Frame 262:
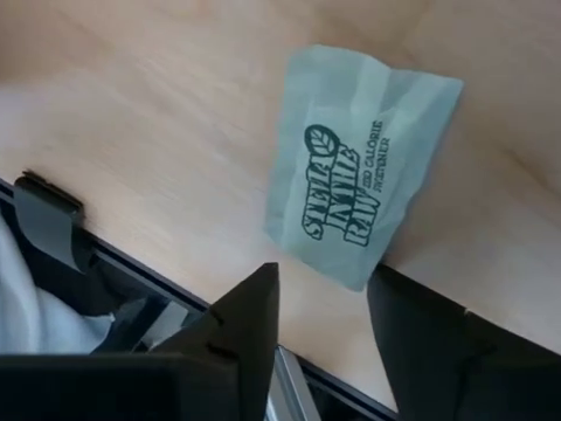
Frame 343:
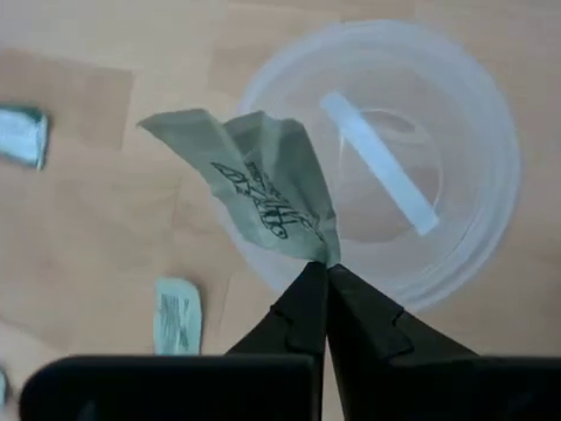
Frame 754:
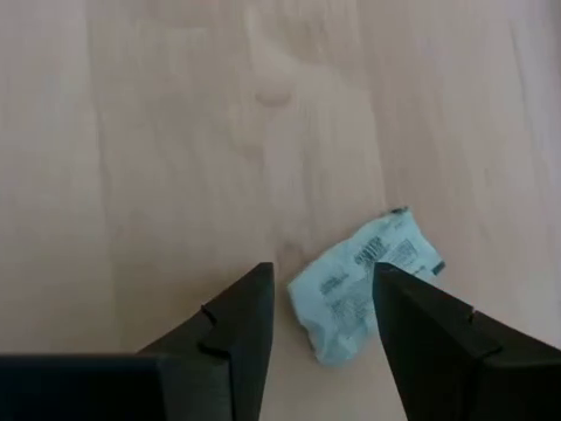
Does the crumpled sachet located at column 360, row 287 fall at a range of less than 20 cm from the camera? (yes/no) Yes
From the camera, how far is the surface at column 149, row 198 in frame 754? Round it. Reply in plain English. The camera depth at the surface at column 149, row 198 in frame 754 is 11 cm.
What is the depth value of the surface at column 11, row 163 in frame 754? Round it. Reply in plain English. The surface at column 11, row 163 in frame 754 has a depth from the camera of 9 cm.
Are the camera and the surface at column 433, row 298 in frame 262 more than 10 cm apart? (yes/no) No
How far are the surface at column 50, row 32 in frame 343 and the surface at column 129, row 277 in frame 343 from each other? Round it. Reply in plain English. Between the surface at column 50, row 32 in frame 343 and the surface at column 129, row 277 in frame 343, the distance is 15 cm.
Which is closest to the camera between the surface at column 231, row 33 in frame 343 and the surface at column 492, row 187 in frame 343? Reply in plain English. The surface at column 231, row 33 in frame 343 and the surface at column 492, row 187 in frame 343 differ in depth, and the closer of them is the surface at column 492, row 187 in frame 343.
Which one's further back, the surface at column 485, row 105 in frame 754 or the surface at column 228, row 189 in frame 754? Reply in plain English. Between the surface at column 485, row 105 in frame 754 and the surface at column 228, row 189 in frame 754, the object deeper in the scene is the surface at column 485, row 105 in frame 754.
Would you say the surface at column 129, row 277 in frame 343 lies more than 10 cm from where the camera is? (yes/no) Yes
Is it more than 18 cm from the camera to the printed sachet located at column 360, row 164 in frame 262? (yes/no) No
